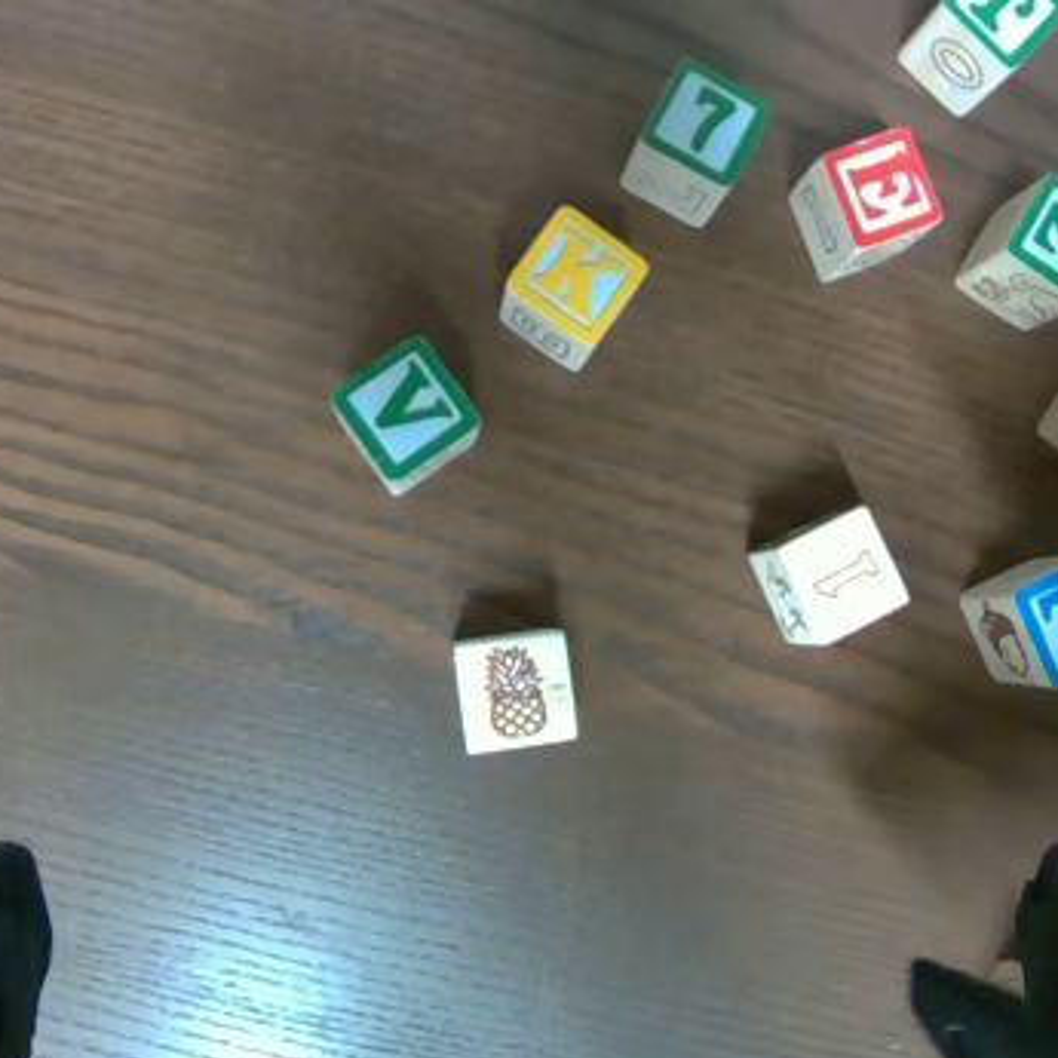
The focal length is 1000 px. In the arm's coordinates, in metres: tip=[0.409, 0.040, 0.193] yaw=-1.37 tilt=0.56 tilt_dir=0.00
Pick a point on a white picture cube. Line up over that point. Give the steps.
White picture cube: pixel (829, 571)
Going straight down, the gripper lands at: (437, 731)
Offset right in the picture ~ 0.107 m
Offset up in the picture ~ 0.047 m
Picture right, in the arm's axes = (cos(yaw), sin(yaw)) = (cos(-1.37), sin(-1.37)) = (0.199, -0.980)
Picture up, in the arm's axes = (-sin(yaw), cos(yaw)) = (0.980, 0.199)
Move = offset right * picture right + offset up * picture up = 0.107 * (0.199, -0.980) + 0.047 * (0.980, 0.199) = (0.067, -0.096) m
Target = tip + move = (0.409, 0.040) + (0.067, -0.096) = (0.476, -0.056) m
Distance to move = sqrt(0.067**2 + (-0.096)**2) = 0.117 m
Already lined up (within 0.02 m)? 0.117 >= 0.02, so no
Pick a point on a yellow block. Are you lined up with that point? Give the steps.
Yellow block: pixel (575, 277)
Going straight down, the gripper lands at: (437, 731)
Offset right in the picture ~ 0.035 m
Offset up in the picture ~ 0.127 m
Picture right, in the arm's axes = (cos(yaw), sin(yaw)) = (cos(-1.37), sin(-1.37)) = (0.199, -0.980)
Picture up, in the arm's axes = (-sin(yaw), cos(yaw)) = (0.980, 0.199)
Move = offset right * picture right + offset up * picture up = 0.035 * (0.199, -0.980) + 0.127 * (0.980, 0.199) = (0.131, -0.009) m
Target = tip + move = (0.409, 0.040) + (0.131, -0.009) = (0.540, 0.031) m
Distance to move = sqrt(0.131**2 + (-0.009)**2) = 0.131 m
Lined up (within 0.02 m)? 0.131 >= 0.02, so no
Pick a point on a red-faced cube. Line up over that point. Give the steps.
Red-faced cube: pixel (863, 197)
Going straight down, the gripper lands at: (437, 731)
Offset right in the picture ~ 0.118 m
Offset up in the picture ~ 0.155 m
Picture right, in the arm's axes = (cos(yaw), sin(yaw)) = (cos(-1.37), sin(-1.37)) = (0.199, -0.980)
Picture up, in the arm's axes = (-sin(yaw), cos(yaw)) = (0.980, 0.199)
Move = offset right * picture right + offset up * picture up = 0.118 * (0.199, -0.980) + 0.155 * (0.980, 0.199) = (0.175, -0.085) m
Target = tip + move = (0.409, 0.040) + (0.175, -0.085) = (0.584, -0.045) m
Distance to move = sqrt(0.175**2 + (-0.085)**2) = 0.195 m
Already lined up (within 0.02 m)? 0.195 >= 0.02, so no
